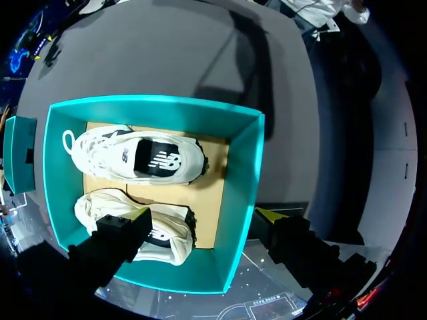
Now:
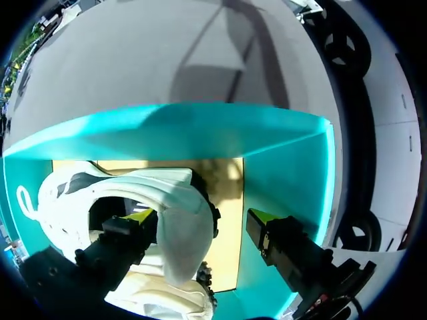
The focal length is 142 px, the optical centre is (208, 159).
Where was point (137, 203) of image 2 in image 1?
[160, 151]
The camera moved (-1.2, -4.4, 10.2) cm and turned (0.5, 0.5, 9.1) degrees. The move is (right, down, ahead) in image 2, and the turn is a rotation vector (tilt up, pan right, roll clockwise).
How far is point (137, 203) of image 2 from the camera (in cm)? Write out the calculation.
Match in image 1: (160, 151)
Lens distortion: too large to triangulate
Depth by eye ≈ 12.9 cm
